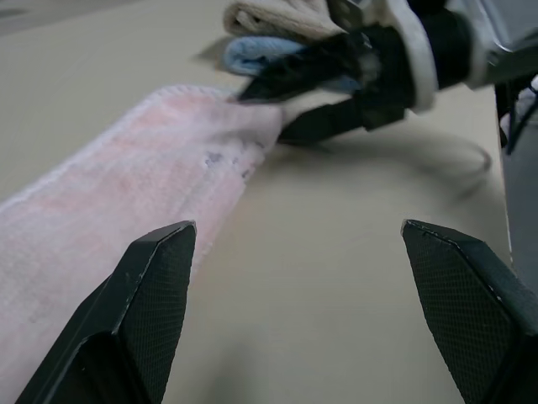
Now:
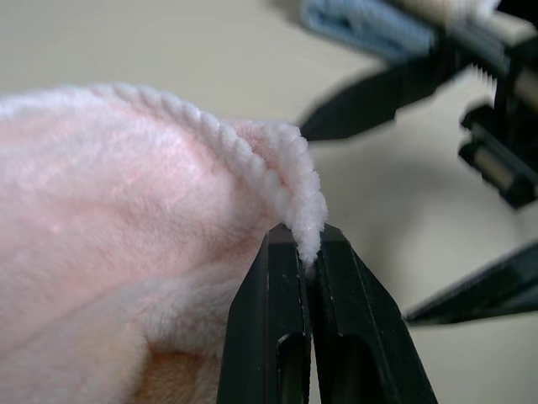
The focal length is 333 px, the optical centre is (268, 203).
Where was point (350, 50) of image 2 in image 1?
hidden
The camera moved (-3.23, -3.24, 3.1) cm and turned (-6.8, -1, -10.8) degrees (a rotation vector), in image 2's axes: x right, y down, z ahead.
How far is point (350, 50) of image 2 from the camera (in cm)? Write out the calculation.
Match in image 1: hidden, so can't triangulate
Depth by eye: about 31.7 cm
